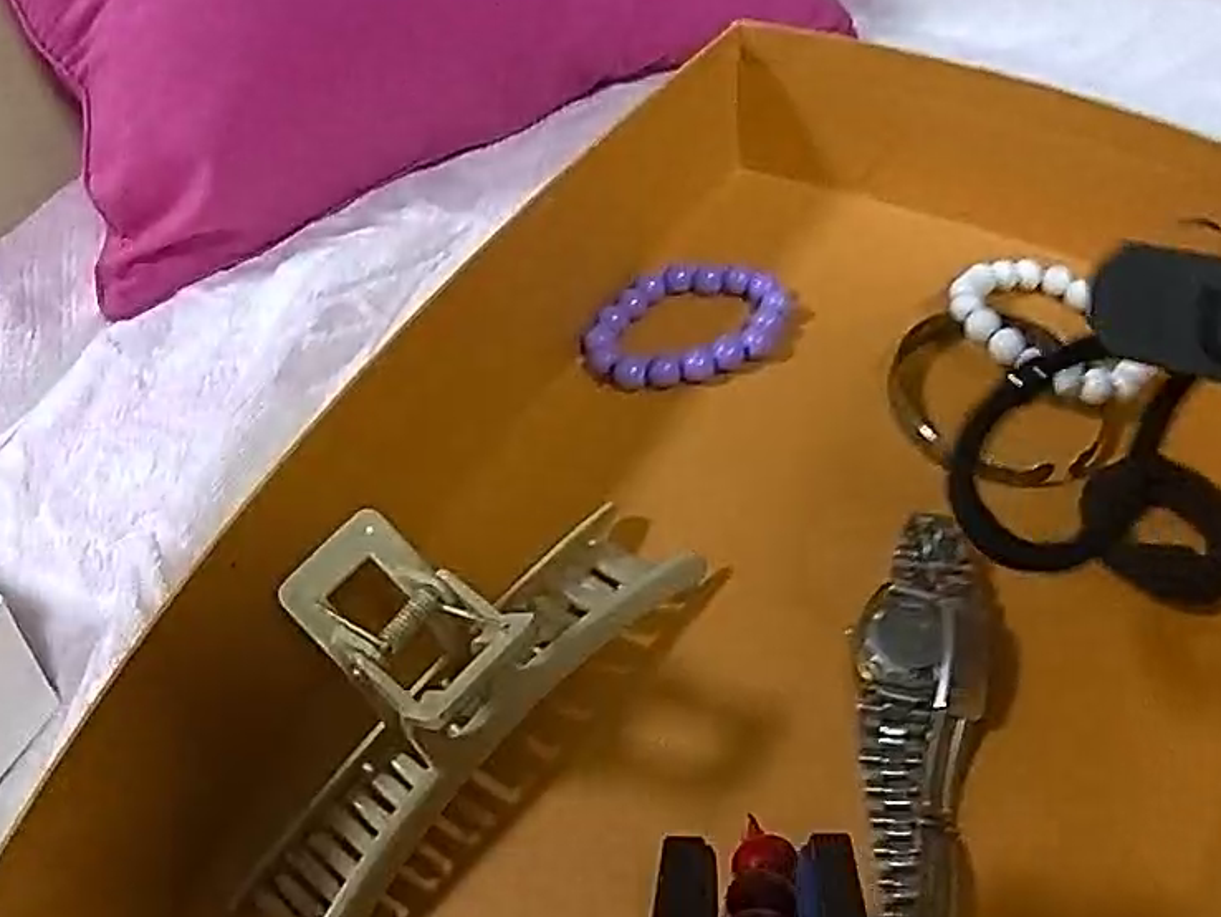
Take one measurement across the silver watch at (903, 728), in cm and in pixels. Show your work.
True span ≈ 2.7 cm
Opposite edges: (856, 722), (979, 739)
Span in the image = √((979 − 856)² + (739 − 722)²) = 124 px
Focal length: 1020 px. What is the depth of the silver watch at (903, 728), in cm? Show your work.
Distance from the camera = focal length × true span ÷ span in the image = 1020 × 2.7 ÷ 124 = 22.2 cm
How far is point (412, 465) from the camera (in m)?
0.224
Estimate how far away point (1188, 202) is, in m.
0.284
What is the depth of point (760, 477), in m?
0.255
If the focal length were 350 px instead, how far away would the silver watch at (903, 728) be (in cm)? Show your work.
Distance from the camera = focal length × true span ÷ span in the image = 350 × 2.7 ÷ 124 = 7.6 cm
